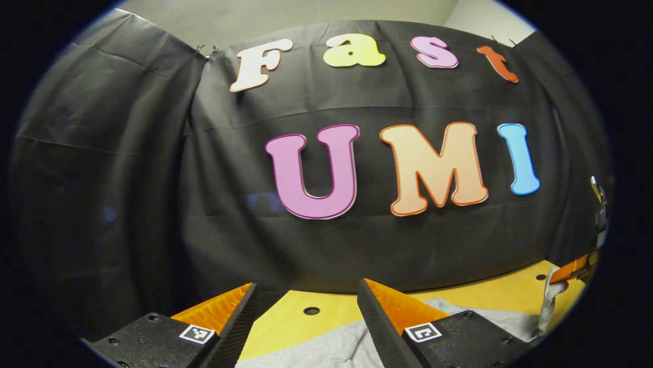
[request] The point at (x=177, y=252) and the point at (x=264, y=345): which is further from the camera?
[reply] point at (x=177, y=252)
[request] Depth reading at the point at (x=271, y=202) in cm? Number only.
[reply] 66.1
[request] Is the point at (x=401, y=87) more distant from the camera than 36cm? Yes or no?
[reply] yes
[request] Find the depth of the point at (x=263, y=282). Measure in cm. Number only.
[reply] 65.7
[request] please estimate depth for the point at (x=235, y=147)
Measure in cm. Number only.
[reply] 67.5
